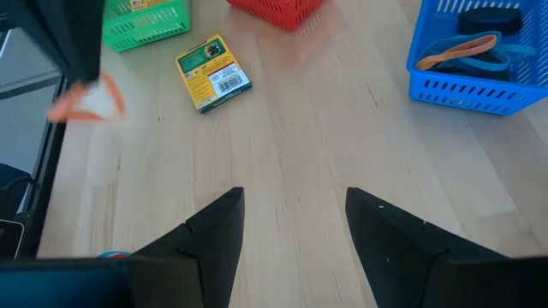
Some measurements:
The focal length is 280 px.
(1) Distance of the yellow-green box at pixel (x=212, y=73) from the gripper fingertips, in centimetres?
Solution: 28cm
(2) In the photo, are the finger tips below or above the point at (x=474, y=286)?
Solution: above
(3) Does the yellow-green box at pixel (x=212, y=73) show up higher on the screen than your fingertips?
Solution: yes
